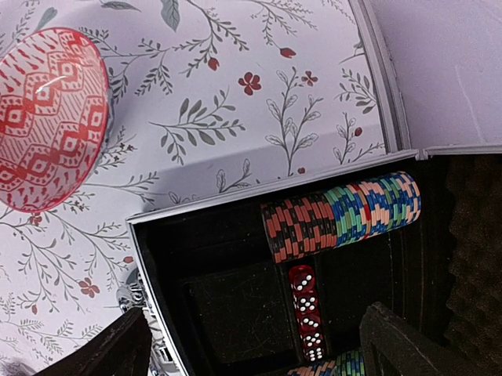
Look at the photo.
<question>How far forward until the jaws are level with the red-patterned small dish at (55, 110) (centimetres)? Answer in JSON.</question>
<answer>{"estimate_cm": 10.9}</answer>
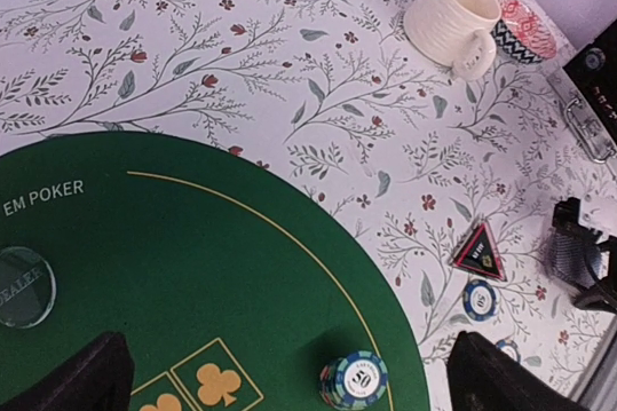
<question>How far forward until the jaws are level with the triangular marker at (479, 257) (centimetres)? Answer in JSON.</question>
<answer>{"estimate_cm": 19.8}</answer>
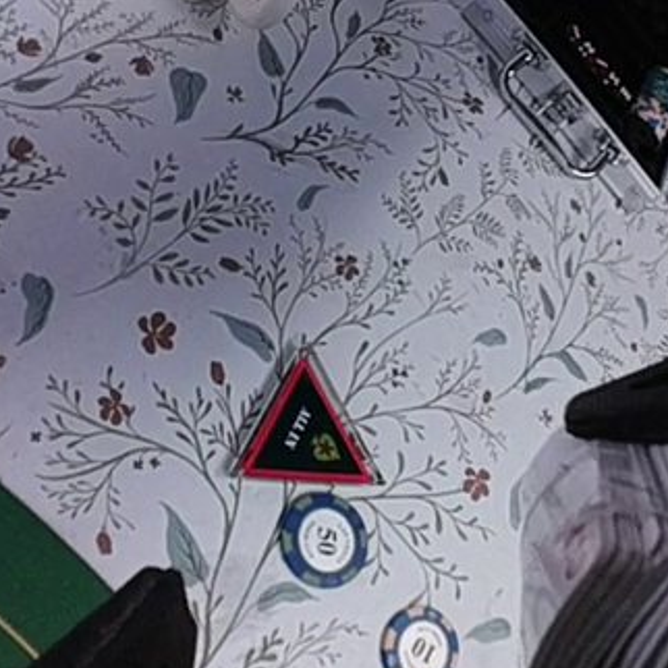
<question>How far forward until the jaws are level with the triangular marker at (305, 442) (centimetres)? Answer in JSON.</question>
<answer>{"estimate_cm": 15.4}</answer>
